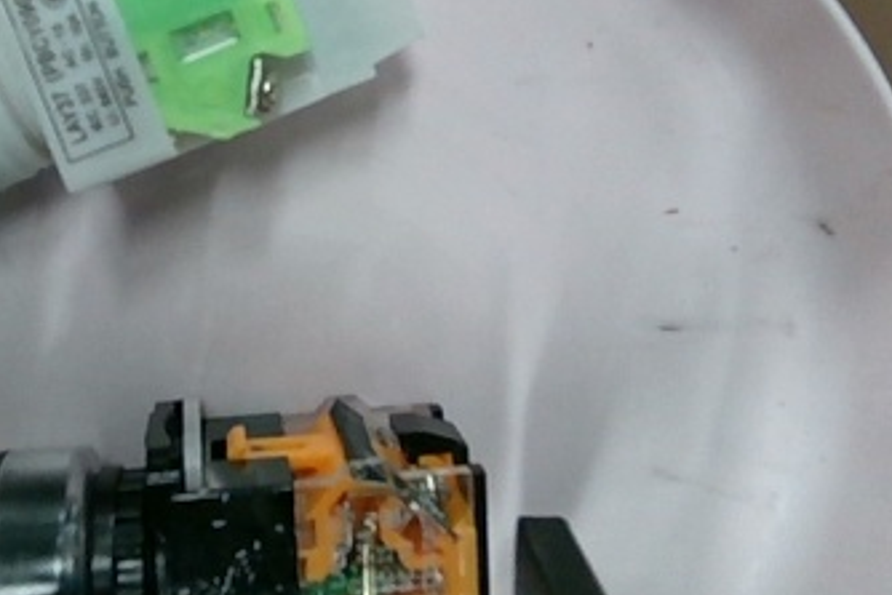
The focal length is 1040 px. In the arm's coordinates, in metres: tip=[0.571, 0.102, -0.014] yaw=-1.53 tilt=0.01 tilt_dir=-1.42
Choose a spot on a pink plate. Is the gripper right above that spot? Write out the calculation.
Pink plate: at (642, 177)
Where the gripper would land: (237, 551)
Gap right in the image ≈ 0.062 m
Gap up in the image ≈ 0.059 m
Image right, in the arm's axes = (cos(yaw), sin(yaw)) = (cos(-1.53), sin(-1.53)) = (0.041, -0.999)
Image up, in the arm's axes = (-sin(yaw), cos(yaw)) = (0.999, 0.041)
Move = gap right · image right + gap up · image up = 0.062 · (0.041, -0.999) + 0.059 · (0.999, 0.041) = (0.061, -0.060) m
New position = tip + move = (0.571, 0.102) + (0.061, -0.060) = (0.632, 0.042) m
Distance to move = √(0.061² + (-0.060)²) = 0.086 m
Lined up (within 0.02 m)? 0.086 ≥ 0.02, so no
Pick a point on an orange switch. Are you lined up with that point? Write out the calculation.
Orange switch: at (241, 577)
Where the gripper would land: (237, 551)
Gap right in the image ≈ 0.002 m
Gap up in the image ≈ 0.012 m, ignoring height (the point only appears below the landing spot because of the viewpoint)
Image right, in the arm's axes = (cos(yaw), sin(yaw)) = (cos(-1.53), sin(-1.53)) = (0.041, -0.999)
Image up, in the arm's axes = (-sin(yaw), cos(yaw)) = (0.999, 0.041)
Move = gap right · image right + gap up · image up = 0.002 · (0.041, -0.999) + 0.012 · (0.999, 0.041) = (0.012, -0.002) m
New position = tip + move = (0.571, 0.102) + (0.012, -0.002) = (0.583, 0.100) m
Distance to move = √(0.012² + (-0.002)²) = 0.012 m
Lined up (within 0.02 m)? 0.012 < 0.02, so yes
